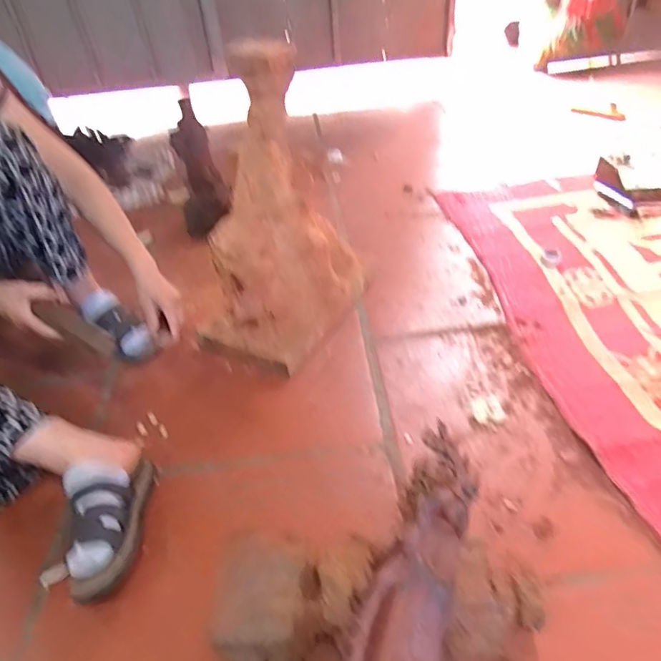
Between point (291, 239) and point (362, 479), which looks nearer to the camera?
point (362, 479)

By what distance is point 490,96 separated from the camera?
2.094 m

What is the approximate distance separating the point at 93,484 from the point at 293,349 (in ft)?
1.421

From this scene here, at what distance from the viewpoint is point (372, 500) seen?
0.787 metres

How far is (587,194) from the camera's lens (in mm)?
1414

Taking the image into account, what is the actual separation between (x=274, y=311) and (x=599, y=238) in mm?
820

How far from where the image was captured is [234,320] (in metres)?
1.030

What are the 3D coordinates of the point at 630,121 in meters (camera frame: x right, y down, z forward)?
(1.032, -0.720, 1.798)

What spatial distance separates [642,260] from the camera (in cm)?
117.9

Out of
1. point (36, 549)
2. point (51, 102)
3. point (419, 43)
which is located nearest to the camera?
point (36, 549)

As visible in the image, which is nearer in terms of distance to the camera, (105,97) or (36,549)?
(36,549)

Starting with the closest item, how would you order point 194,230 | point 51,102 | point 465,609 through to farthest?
1. point 465,609
2. point 194,230
3. point 51,102

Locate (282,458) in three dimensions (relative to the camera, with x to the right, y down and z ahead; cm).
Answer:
(-8.2, 22.0, 90.0)

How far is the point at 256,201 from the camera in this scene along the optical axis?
87.8 cm

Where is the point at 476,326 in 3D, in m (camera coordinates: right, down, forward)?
(0.298, -0.008, 1.066)

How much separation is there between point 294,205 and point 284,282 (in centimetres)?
14.5

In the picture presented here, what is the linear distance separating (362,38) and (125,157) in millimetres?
1051

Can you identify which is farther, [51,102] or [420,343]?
[51,102]

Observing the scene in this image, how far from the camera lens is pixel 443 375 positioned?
3.145 feet

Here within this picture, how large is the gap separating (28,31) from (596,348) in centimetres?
245.8

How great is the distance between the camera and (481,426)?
0.868m

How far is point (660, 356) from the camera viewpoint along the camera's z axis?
953 mm

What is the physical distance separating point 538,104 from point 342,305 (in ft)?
4.779
